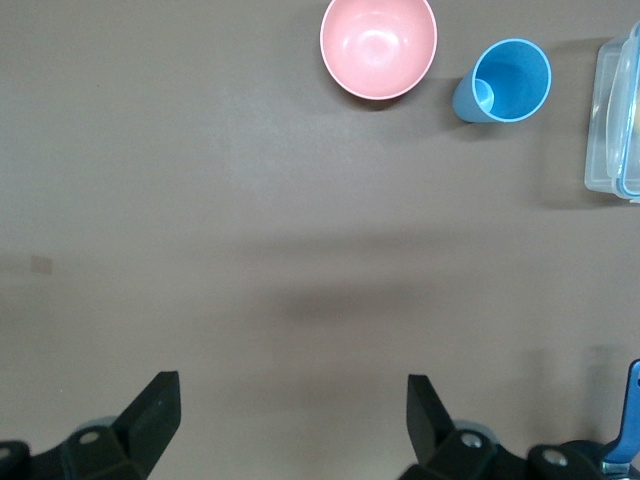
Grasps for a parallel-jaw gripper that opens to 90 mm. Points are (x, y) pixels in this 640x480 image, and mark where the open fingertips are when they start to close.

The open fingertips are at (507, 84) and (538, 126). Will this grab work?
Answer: Yes

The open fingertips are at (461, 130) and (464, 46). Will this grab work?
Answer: No

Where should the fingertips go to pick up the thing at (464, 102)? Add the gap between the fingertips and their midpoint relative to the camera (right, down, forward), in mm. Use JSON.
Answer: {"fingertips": [[462, 65], [489, 130]], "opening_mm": 90, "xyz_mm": [197, -183, 493]}

